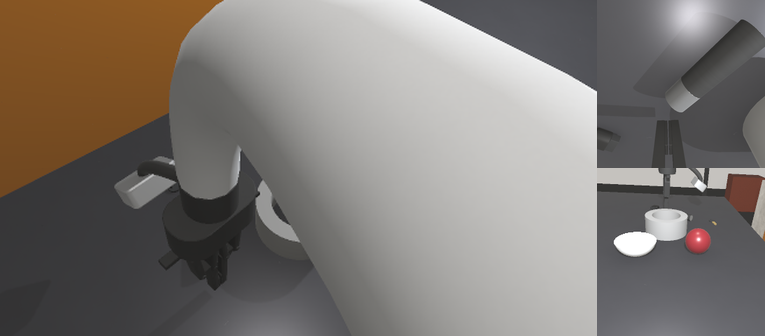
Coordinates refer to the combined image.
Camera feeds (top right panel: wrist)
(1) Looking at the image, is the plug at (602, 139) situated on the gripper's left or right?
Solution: Left
